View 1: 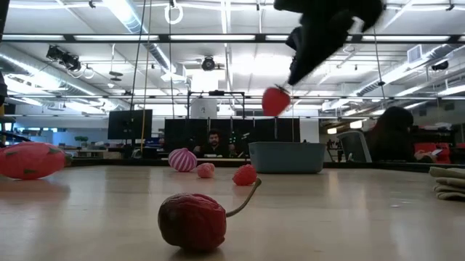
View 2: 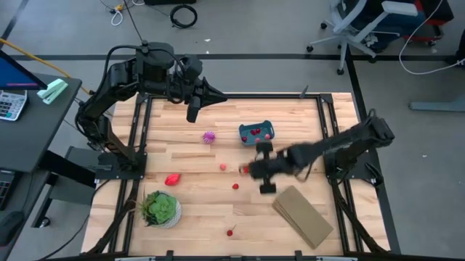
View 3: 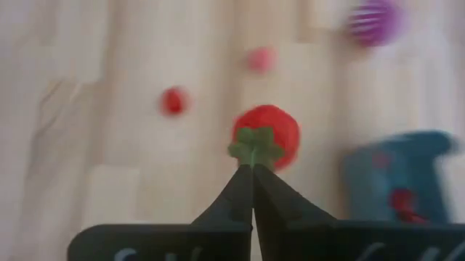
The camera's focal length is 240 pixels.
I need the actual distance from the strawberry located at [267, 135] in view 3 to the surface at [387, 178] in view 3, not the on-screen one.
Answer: Roughly 23 cm in a straight line.
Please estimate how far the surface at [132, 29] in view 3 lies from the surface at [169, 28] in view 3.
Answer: Approximately 4 cm.
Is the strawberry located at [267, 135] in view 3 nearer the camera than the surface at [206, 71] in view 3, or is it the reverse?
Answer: It looks like the strawberry located at [267, 135] in view 3 is nearer.
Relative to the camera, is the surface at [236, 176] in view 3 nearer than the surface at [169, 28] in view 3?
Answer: yes
